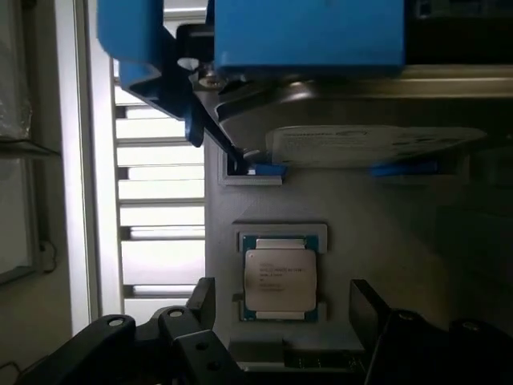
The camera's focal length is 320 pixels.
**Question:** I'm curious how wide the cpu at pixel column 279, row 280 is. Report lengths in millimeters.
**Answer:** 43 millimeters

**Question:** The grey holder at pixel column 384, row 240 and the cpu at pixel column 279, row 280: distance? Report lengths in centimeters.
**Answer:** 7.0 centimeters

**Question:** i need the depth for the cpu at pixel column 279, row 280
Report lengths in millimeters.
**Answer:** 185 millimeters

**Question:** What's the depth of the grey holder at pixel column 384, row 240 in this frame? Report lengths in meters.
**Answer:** 0.195 meters

